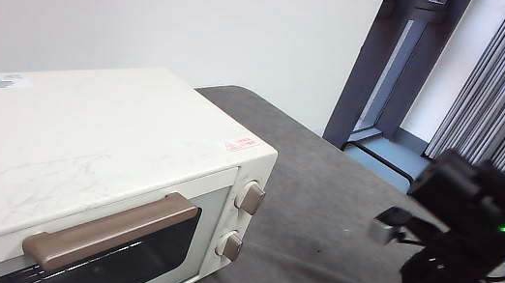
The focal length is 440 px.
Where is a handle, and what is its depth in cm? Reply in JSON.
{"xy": [108, 233], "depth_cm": 31.5}
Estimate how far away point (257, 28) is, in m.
1.110
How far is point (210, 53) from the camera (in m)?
1.038
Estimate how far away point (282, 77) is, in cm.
133.8
